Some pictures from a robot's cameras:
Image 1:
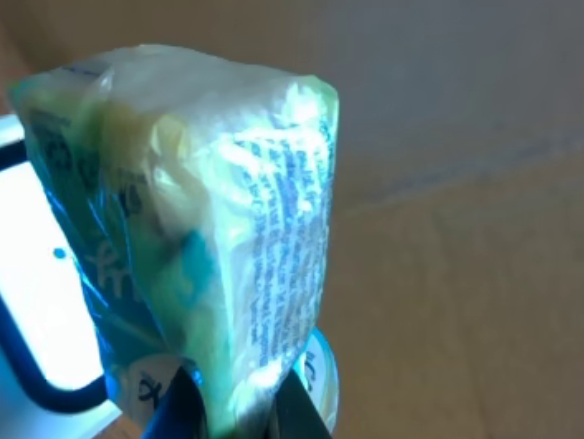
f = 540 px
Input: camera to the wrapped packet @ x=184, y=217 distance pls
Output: 6.8 cm.
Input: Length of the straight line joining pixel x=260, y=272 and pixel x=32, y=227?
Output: 8.8 cm.
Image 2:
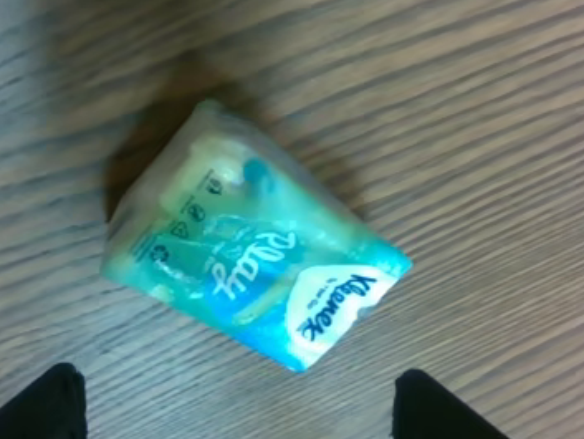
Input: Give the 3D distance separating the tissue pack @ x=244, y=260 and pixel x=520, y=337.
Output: 14.2 cm.
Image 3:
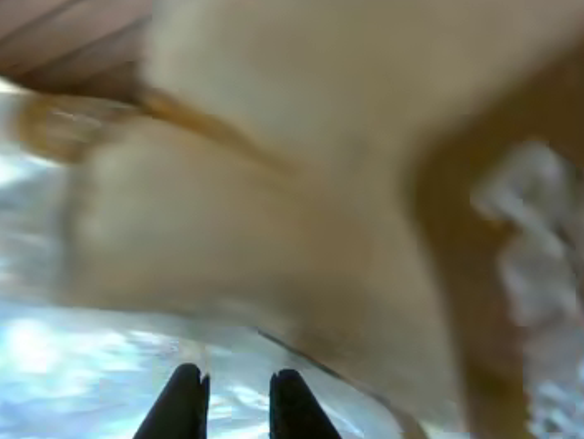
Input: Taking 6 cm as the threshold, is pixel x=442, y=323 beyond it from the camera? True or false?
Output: True.
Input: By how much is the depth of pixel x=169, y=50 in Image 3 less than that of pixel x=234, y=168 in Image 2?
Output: 2.4 cm.
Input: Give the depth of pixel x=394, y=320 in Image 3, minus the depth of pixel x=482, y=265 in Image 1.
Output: -11.3 cm.
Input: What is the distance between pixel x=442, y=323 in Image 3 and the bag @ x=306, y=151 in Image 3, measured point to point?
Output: 4.6 cm.
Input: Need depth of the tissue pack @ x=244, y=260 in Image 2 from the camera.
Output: 14.4 cm.
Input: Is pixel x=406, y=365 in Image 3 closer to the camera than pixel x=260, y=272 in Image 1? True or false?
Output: False.
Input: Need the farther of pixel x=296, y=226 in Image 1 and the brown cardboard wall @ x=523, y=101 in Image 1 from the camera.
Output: The brown cardboard wall @ x=523, y=101 in Image 1.
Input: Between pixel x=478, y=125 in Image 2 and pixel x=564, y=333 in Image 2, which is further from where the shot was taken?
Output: Pixel x=564, y=333 in Image 2.
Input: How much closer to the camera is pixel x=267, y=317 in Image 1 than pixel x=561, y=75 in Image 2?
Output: 10.1 cm.
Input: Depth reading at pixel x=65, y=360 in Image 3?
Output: 11.6 cm.
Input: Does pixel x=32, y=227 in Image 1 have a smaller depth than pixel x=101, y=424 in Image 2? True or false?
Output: True.
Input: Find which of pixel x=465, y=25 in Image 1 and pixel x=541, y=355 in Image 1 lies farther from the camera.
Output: Pixel x=541, y=355 in Image 1.
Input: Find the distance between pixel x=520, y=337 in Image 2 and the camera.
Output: 23.1 cm.
